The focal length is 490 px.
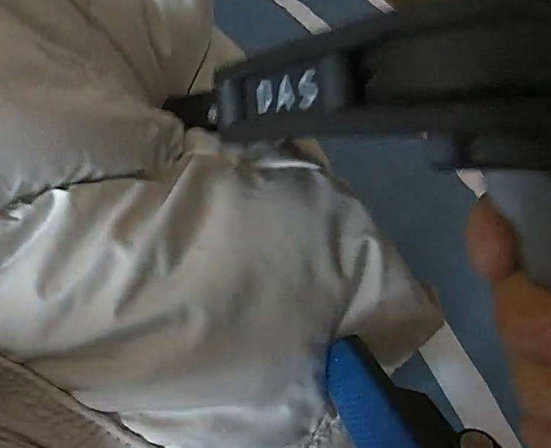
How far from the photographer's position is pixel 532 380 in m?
0.110

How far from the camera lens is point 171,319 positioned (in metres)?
0.104

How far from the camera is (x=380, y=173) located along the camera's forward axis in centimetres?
31.1

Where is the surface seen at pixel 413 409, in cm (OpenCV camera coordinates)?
(2.9, 3.6, 9.0)

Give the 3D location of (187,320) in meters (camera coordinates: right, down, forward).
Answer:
(-0.019, 0.021, 0.105)

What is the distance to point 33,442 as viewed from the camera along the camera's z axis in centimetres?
9.8

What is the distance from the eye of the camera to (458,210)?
31.6cm

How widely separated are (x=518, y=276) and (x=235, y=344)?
2.80 inches

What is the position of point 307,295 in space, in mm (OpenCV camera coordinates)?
(8, 17, 118)

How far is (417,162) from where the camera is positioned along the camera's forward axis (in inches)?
12.97

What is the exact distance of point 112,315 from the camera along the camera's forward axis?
0.100m

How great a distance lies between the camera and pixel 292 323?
0.116 metres

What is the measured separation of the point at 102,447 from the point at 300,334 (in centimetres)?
5.5

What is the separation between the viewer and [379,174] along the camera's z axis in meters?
0.310
